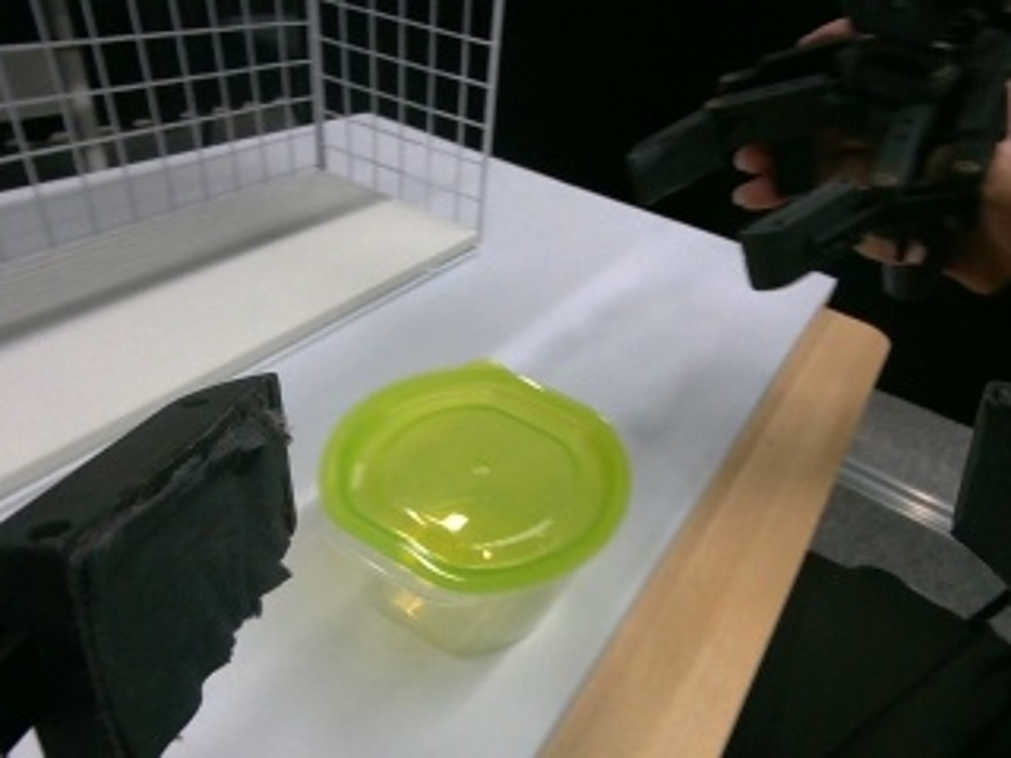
### Measure the width of the lime-green lid at (472,481) from the image. Use a full sentence.
A gripper closing on the lime-green lid at (472,481) needs an opening of about 10.1 centimeters.

### How far does the lime-green lid at (472,481) lie from the point of view of this shot? Use a full sentence.
The distance between the camera and the lime-green lid at (472,481) comes out to 23.7 centimeters.

